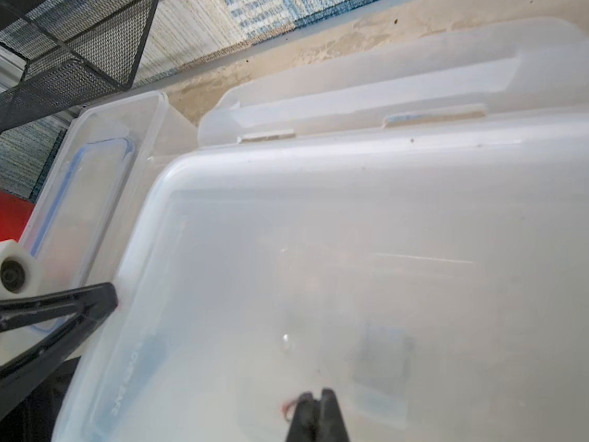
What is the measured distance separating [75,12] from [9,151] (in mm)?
308

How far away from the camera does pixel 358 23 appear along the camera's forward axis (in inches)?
13.02

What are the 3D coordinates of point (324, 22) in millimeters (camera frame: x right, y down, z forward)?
(34, -199, 376)

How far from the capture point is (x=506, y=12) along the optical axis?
0.814 feet

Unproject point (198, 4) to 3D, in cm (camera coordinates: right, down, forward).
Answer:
(-11.2, -23.9, 42.5)

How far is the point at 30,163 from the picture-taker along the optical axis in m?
0.68

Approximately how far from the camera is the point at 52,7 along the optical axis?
0.49m

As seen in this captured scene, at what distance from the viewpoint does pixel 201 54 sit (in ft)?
1.61

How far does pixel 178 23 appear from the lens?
1.497ft

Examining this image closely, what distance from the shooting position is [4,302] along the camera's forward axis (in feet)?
0.49

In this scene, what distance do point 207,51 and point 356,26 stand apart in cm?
23.6

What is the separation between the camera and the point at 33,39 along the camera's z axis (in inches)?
21.41

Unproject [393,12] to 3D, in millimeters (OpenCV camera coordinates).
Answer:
(89, -174, 310)

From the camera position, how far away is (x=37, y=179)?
0.69m
